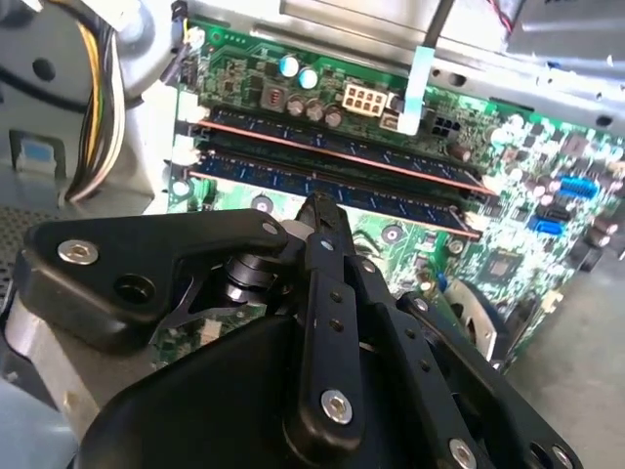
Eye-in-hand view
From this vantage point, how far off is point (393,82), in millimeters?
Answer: 181 millimeters
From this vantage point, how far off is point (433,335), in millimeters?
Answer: 107 millimeters
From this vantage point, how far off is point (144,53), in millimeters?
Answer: 182 millimeters
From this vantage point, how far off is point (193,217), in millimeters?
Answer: 96 millimeters
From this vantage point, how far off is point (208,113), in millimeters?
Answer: 167 millimeters
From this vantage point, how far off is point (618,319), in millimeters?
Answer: 205 millimeters
